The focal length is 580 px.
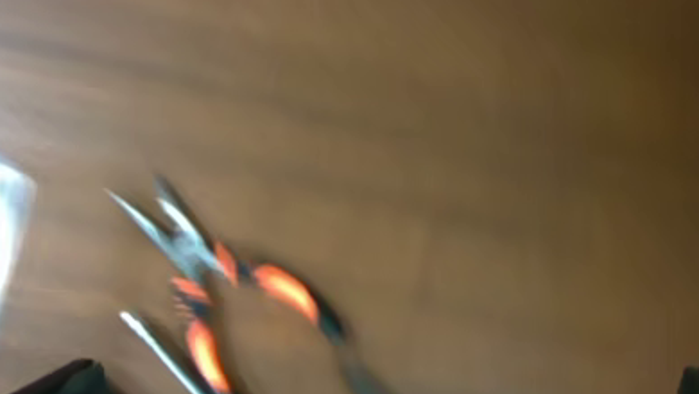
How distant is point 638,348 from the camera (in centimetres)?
37.6

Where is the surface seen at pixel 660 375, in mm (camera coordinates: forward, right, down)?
(374, 207, 119)

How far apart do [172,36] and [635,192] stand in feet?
1.097

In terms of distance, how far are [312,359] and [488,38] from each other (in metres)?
0.250

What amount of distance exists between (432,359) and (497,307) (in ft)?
0.176

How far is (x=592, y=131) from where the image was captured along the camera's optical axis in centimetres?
40.1

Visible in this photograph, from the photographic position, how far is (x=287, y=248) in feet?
1.218

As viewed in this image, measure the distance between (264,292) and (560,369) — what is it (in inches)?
7.70

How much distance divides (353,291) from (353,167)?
8.0cm

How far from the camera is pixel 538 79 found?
1.330 feet

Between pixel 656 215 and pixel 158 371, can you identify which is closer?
pixel 158 371

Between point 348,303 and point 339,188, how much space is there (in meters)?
0.073

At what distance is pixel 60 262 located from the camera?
0.360 metres

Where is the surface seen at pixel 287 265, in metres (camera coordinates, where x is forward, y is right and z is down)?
(0.369, -0.038, 0.043)

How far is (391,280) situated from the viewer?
372 millimetres

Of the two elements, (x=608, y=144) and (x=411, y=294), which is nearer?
(x=411, y=294)

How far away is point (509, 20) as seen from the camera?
0.412 m

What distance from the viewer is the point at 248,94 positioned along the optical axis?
38.8 centimetres

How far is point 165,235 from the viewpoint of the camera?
0.367 m

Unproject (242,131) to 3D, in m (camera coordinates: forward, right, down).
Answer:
(0.383, -0.068, -0.043)

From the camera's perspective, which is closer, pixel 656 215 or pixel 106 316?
pixel 106 316
